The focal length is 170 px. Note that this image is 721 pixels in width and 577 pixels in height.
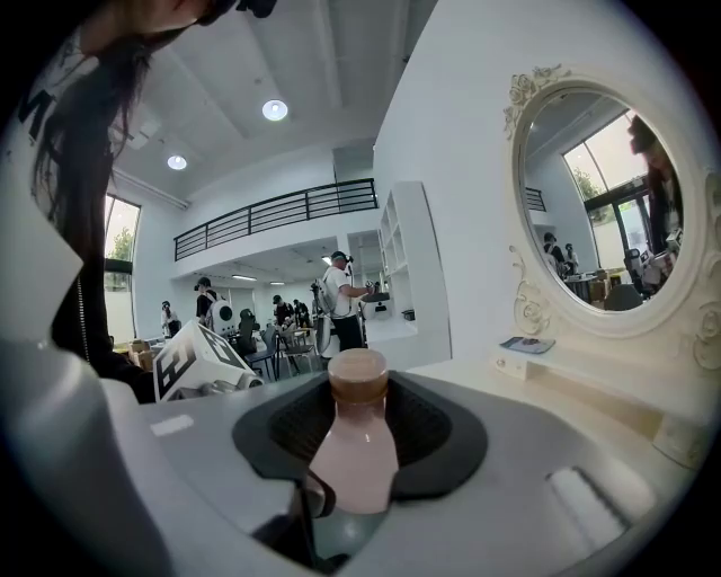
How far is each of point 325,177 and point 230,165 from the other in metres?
2.878

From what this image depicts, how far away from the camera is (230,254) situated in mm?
3772

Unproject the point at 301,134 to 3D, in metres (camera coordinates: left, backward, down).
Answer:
(1.451, -3.302, -3.786)

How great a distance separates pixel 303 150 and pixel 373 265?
3.830 m

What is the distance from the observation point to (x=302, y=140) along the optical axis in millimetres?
3479

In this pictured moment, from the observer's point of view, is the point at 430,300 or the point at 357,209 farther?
the point at 357,209

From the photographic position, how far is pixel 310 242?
375.1cm

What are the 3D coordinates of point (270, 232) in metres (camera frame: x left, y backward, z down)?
(2.136, -3.742, -1.276)

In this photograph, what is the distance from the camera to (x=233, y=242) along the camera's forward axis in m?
3.772

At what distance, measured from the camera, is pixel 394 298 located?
185.4cm

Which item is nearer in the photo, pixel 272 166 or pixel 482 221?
pixel 482 221

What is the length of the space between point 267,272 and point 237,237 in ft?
5.711

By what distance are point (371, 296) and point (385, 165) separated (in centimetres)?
202.8

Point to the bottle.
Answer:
(358, 451)

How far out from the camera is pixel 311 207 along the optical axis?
12.597 ft

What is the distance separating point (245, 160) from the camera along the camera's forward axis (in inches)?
139.86

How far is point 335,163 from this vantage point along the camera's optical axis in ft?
12.943

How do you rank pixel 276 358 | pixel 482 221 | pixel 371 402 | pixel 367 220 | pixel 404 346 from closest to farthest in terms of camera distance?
pixel 371 402
pixel 482 221
pixel 404 346
pixel 276 358
pixel 367 220
